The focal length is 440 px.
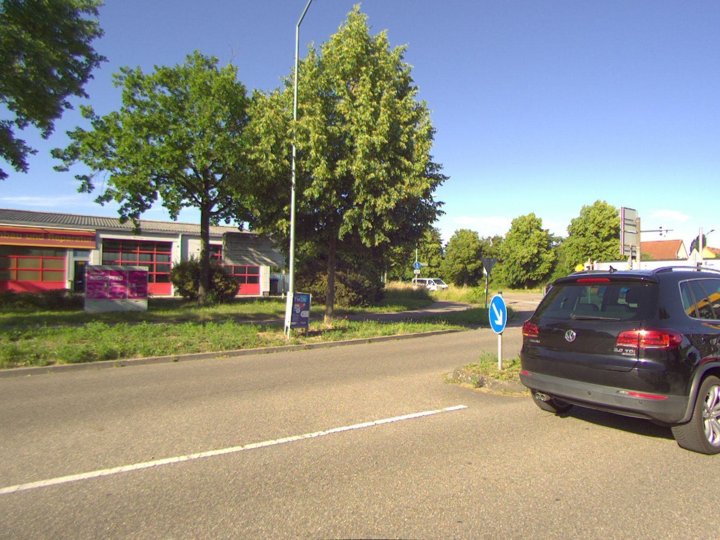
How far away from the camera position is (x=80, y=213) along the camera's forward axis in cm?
3210

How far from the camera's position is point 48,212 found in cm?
3003

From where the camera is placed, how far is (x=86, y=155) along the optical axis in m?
17.2

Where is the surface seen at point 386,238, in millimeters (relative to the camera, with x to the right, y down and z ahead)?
(840, -928, 13775)

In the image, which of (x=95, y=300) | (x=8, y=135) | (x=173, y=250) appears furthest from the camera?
(x=173, y=250)

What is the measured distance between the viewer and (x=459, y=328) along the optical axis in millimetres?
15054

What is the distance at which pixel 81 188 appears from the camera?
1684cm

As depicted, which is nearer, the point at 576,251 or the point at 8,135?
the point at 8,135

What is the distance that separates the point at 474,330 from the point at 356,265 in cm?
1221

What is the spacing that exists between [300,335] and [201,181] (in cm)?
1106

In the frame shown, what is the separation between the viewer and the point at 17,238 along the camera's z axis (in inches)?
1000

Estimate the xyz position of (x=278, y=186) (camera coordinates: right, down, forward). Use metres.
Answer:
(-2.23, -2.20, 12.33)

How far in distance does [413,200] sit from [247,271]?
21.9 meters

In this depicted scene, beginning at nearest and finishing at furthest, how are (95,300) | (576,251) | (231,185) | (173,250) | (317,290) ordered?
(231,185) < (95,300) < (317,290) < (173,250) < (576,251)

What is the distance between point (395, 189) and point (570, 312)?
8264 mm

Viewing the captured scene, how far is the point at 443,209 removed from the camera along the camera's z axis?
13.5 metres

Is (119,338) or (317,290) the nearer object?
(119,338)

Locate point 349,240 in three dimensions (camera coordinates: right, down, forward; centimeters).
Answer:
(-36, -104, 1612)

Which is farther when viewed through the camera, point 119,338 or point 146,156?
point 146,156

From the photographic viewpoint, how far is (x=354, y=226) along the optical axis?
44.8 ft

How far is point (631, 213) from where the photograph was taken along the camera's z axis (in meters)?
32.9

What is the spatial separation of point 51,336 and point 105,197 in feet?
26.9

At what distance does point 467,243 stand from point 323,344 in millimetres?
70253
